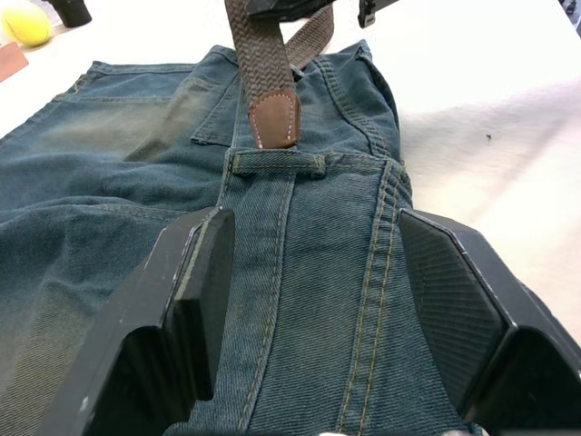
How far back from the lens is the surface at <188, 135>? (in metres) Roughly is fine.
0.30 m
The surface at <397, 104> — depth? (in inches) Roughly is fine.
12 in
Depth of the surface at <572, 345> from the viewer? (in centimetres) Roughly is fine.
5 cm
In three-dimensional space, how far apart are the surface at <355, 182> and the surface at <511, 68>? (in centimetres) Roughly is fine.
22 cm
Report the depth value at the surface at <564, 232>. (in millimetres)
189 mm
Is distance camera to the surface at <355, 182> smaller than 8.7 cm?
no
